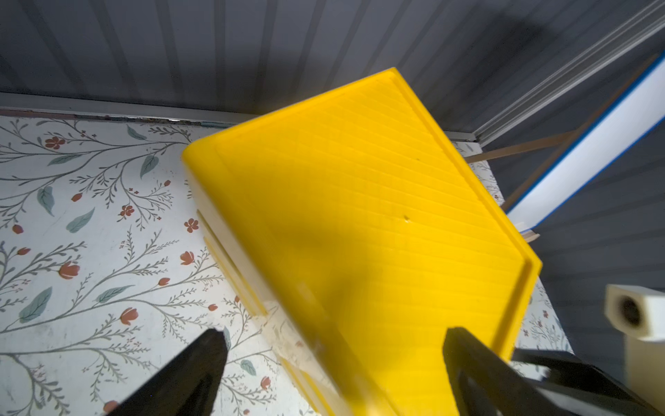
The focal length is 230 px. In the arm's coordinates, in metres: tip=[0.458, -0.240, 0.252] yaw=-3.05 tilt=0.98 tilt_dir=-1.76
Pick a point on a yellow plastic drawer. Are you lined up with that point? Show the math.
Yellow plastic drawer: at (361, 231)
Where the gripper would land, going straight down: (320, 338)
Gap right in the picture ≈ 0.023 m
Gap up in the picture ≈ 0.051 m
Picture right, in the arm's axes = (cos(yaw), sin(yaw)) = (cos(-3.05), sin(-3.05)) = (-0.996, -0.091)
Picture up, in the arm's axes = (-sin(yaw), cos(yaw)) = (0.091, -0.996)
Move = gap right × picture right + gap up × picture up = 0.023 × (-0.996, -0.091) + 0.051 × (0.091, -0.996) = (-0.018, -0.053) m
Goal = tip + move = (0.458, -0.240) + (-0.018, -0.053) = (0.440, -0.293) m
Length of the move = √((-0.018)² + (-0.053)²) = 0.056 m
Lined up (within 0.02 m)? 0.056 ≥ 0.02, so no
